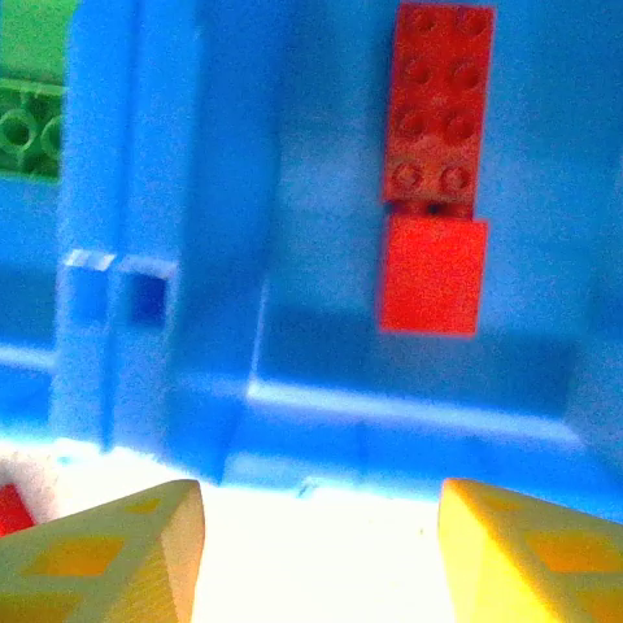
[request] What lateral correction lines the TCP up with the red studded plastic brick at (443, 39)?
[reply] Right: 4 centimeters
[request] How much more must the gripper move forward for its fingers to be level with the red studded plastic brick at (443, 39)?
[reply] Roughly 12 centimeters
